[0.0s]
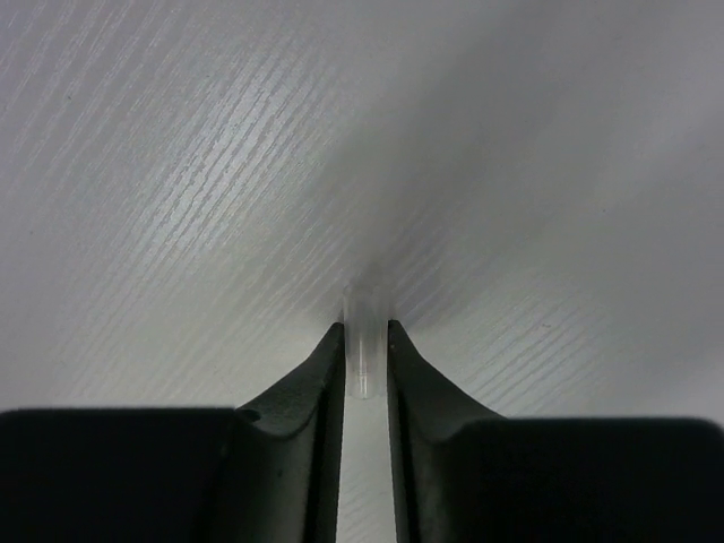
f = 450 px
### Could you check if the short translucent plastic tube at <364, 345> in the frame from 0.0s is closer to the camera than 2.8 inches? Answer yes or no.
no

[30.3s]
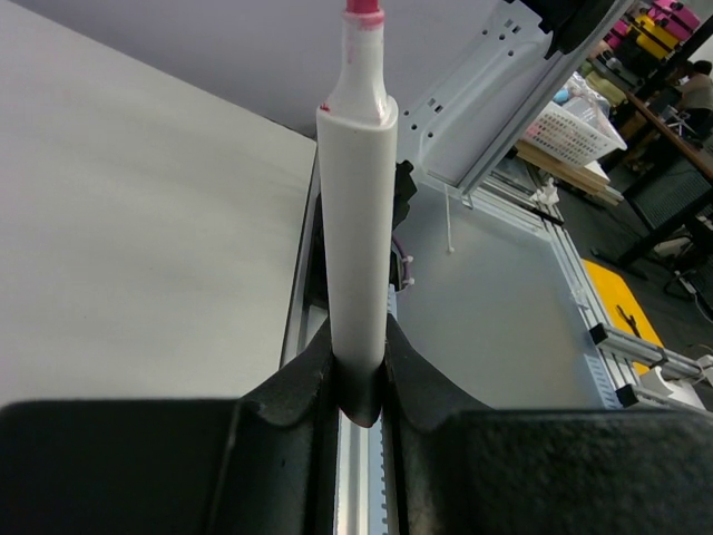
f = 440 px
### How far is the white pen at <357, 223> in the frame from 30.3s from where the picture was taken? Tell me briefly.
The depth is 3.1 inches.

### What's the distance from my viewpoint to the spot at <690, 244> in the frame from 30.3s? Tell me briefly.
139.6 inches, roughly.

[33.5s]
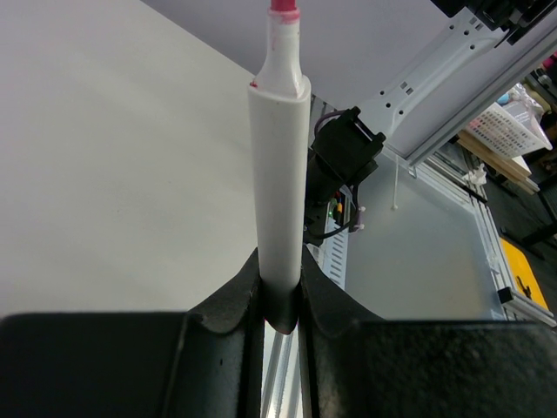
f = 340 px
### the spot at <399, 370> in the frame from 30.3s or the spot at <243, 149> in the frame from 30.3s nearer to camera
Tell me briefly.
Should be the spot at <399, 370> in the frame from 30.3s.

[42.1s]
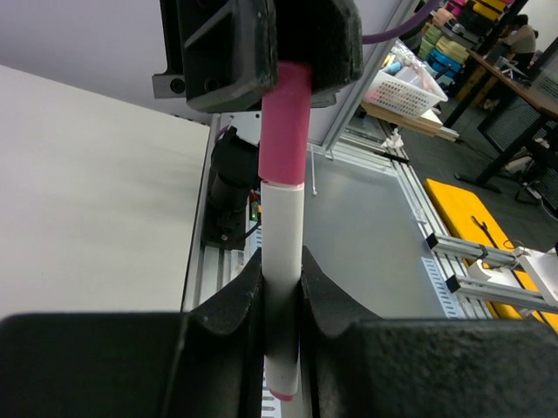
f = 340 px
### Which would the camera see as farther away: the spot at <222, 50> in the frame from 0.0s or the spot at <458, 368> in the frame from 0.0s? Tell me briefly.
That's the spot at <458, 368> in the frame from 0.0s.

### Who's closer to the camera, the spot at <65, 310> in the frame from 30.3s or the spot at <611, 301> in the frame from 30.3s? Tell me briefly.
The spot at <65, 310> in the frame from 30.3s sits closer.

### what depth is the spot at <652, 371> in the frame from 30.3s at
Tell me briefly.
Estimated at 27.6 inches.

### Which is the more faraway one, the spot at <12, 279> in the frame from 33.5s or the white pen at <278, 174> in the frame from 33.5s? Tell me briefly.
The spot at <12, 279> in the frame from 33.5s, by depth.

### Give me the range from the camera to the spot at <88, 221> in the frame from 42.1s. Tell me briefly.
Somewhere near 18.9 inches.

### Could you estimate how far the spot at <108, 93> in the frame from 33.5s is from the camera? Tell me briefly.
About 17.8 inches from the camera.

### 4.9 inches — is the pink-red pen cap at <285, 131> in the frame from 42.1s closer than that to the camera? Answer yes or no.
yes

